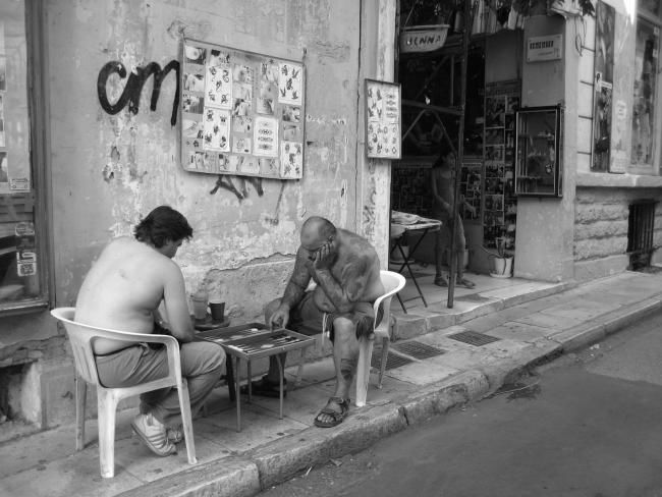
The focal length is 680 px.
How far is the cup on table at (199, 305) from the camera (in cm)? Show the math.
Opposite edges: (199, 293), (200, 320)
True size ≈ 18.6 cm
Apparent size = √((200 - 199)² + (320 - 293)²) = 27 px
Depth = focal length · true size / apparent size = 680 · 18.6 / 27 = 468.4 cm
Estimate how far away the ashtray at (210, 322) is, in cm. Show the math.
Opposite edges: (194, 324), (229, 318)
True size ≈ 24.0 cm
Apparent size = √((229 - 194)² + (324 - 318)²) = 36 px
Depth = focal length · true size / apparent size = 680 · 24.0 / 36 = 453.3 cm
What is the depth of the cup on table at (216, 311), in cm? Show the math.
Opposite edges: (217, 301), (217, 322)
True size ≈ 14.5 cm
Apparent size = 322 - 301 = 21 px
Depth = focal length · true size / apparent size = 680 · 14.5 / 21 = 469.5 cm
